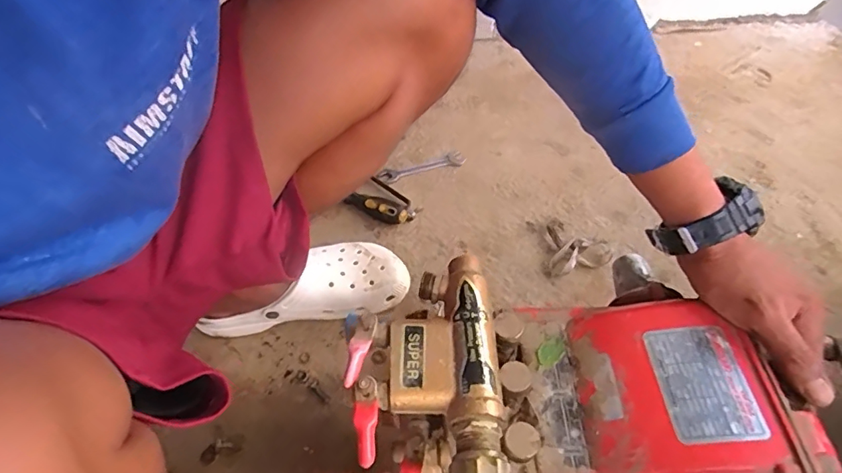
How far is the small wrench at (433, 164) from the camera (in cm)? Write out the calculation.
Edge pixels: (377, 178), (464, 157)
True size across the line of sight ≈ 15.1 cm
Apparent size = √((464 - 377)² + (178 - 157)²) = 89 px
Focal length ≈ 500 px
Distance from the camera = focal length · true size / apparent size = 500 · 15.1 / 89 = 84.8 cm
